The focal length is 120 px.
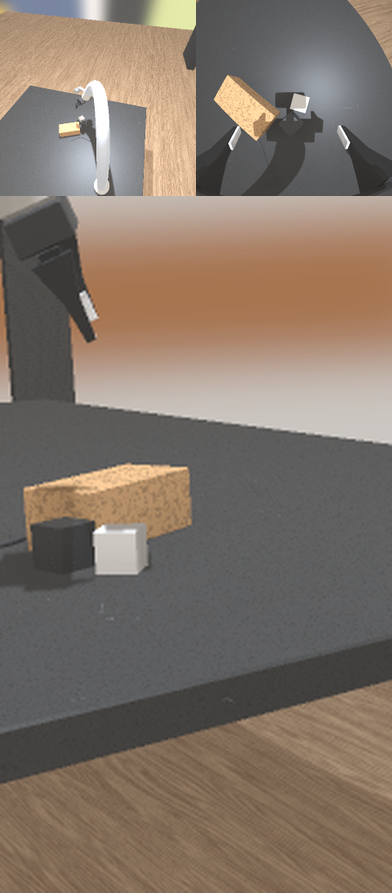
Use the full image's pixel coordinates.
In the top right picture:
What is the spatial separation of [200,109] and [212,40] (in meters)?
0.232

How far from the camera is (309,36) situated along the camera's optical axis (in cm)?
28.2

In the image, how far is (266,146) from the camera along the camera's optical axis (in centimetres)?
30.4

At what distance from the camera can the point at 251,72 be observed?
30.1 cm

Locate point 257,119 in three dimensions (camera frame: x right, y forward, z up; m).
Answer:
(-0.076, 0.246, -0.044)

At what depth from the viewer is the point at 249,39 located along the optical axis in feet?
0.980

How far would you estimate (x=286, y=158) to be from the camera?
29.9cm

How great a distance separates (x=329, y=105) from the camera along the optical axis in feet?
0.929

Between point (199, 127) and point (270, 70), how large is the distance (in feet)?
1.044

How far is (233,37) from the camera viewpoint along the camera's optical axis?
304 mm

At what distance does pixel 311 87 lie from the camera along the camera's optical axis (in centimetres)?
28.6

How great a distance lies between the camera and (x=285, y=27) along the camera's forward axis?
0.287 m

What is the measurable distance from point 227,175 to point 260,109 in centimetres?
30.4

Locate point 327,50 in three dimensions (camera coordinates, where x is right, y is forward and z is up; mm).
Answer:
(81, 279, 114)

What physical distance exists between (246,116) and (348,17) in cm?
36.3

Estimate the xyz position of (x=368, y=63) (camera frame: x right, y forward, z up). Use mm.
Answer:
(191, 268, 88)
